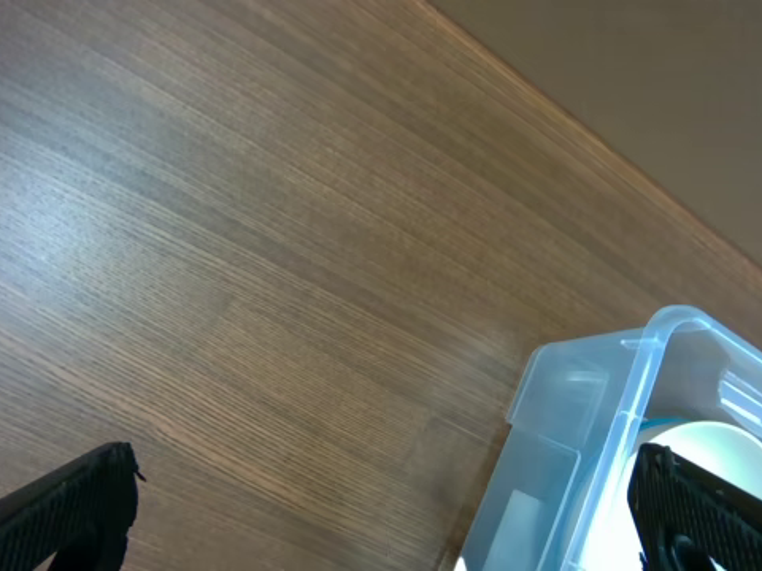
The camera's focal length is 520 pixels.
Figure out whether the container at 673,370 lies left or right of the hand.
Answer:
right
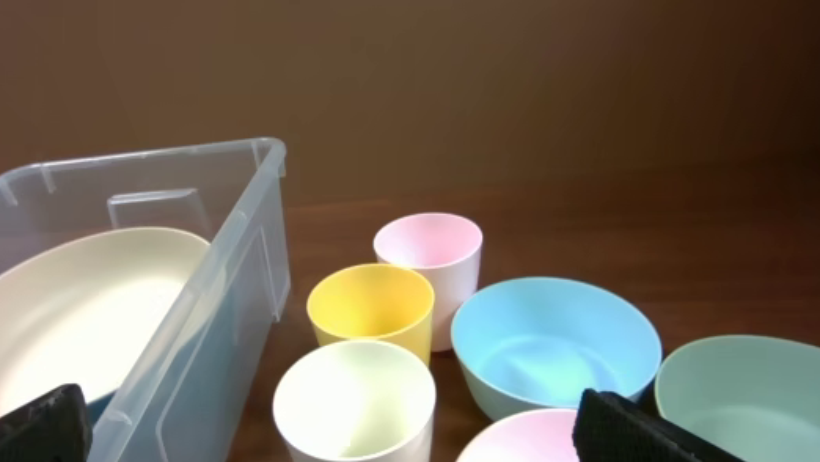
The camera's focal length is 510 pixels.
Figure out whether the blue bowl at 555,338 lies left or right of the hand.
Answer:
right
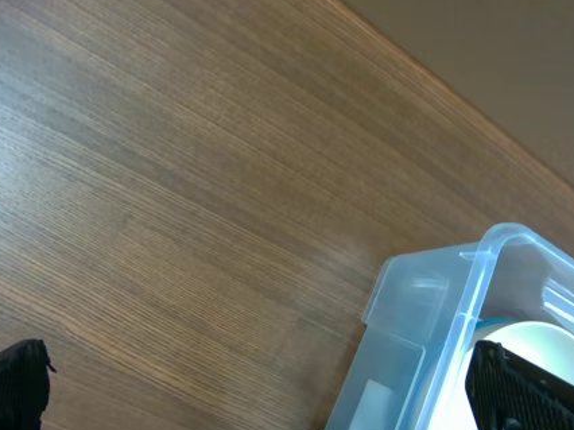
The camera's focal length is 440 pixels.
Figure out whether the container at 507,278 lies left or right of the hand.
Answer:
right
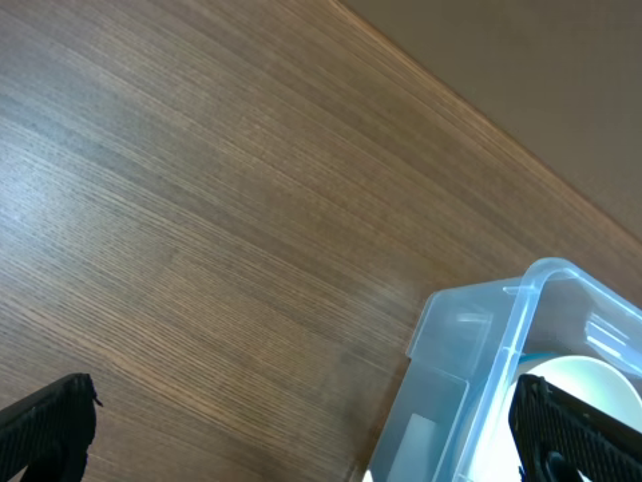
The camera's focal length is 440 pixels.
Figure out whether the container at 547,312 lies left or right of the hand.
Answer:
right
